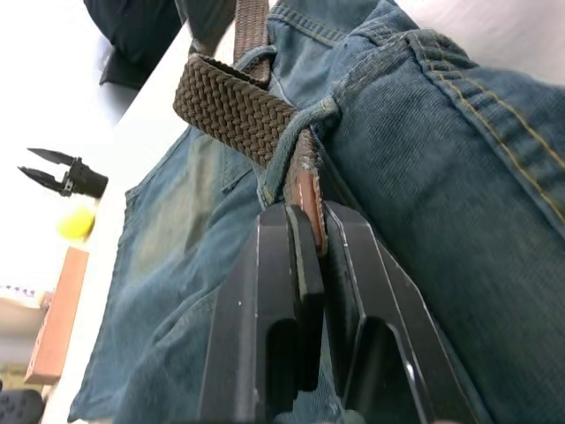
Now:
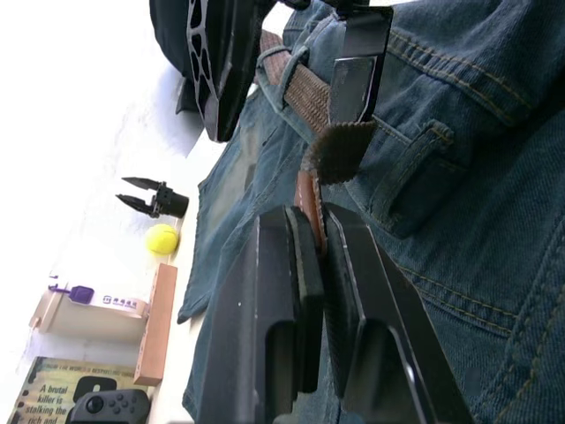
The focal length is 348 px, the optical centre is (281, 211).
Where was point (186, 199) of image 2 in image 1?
[105, 178]
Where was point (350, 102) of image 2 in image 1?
moved
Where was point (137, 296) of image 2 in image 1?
[37, 283]
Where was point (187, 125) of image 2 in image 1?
[113, 99]
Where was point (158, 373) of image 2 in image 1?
[56, 369]
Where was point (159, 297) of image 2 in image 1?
[64, 284]
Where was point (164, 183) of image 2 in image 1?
[79, 158]
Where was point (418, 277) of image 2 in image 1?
hidden
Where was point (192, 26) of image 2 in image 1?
out of view
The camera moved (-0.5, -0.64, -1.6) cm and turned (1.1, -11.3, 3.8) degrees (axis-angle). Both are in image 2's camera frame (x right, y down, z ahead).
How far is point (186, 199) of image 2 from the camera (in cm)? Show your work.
Same point in image 1: (105, 178)
Lens distortion: small
Corrected for the turn = (105, 178) rotated by (-1.1, 11.3, -3.8) degrees = (183, 196)
Shift in x = 183 - 186 = -3 px, too small to triangulate
Estimated depth: about 75.4 cm
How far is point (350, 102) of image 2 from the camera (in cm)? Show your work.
Same point in image 1: it moved, so can't triangulate
Estimated depth: about 17.3 cm
